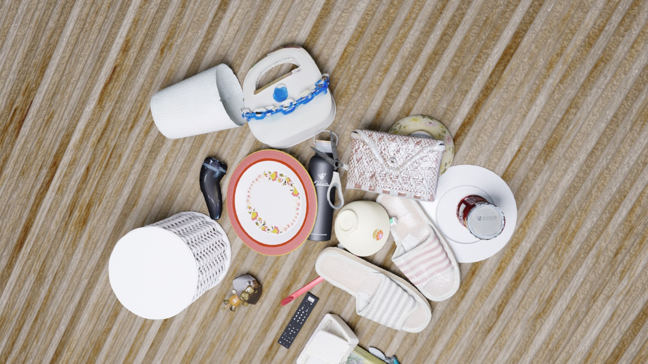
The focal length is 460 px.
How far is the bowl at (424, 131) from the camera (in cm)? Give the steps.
Edge pixels: (397, 121), (451, 165)
True size parallel to the image plane: about 14.2 cm
Apparent size = sqrt((451 - 397)^2 + (165 - 121)^2) = 70 px
Depth = focal length * true size / apparent size = 460 * 14.2 / 70 = 93.3 cm
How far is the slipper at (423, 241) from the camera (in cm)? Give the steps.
Edge pixels: (378, 195), (454, 293)
True size parallel to the image plane: about 26.0 cm
Apparent size = sqrt((454 - 378)^2 + (293 - 195)^2) = 124 px
Depth = focal length * true size / apparent size = 460 * 26.0 / 124 = 96.5 cm
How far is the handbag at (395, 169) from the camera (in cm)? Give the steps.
Edge pixels: (349, 159), (439, 171)
True size parallel to the image plane: about 17.9 cm
Apparent size = sqrt((439 - 349)^2 + (171 - 159)^2) = 91 px
Depth = focal length * true size / apparent size = 460 * 17.9 / 91 = 90.5 cm
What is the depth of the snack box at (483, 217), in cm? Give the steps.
Edge pixels: (460, 200), (500, 234)
True size parallel to the image plane: about 10.1 cm
Apparent size = sqrt((500 - 460)^2 + (234 - 200)^2) = 52 px
Depth = focal length * true size / apparent size = 460 * 10.1 / 52 = 89.3 cm
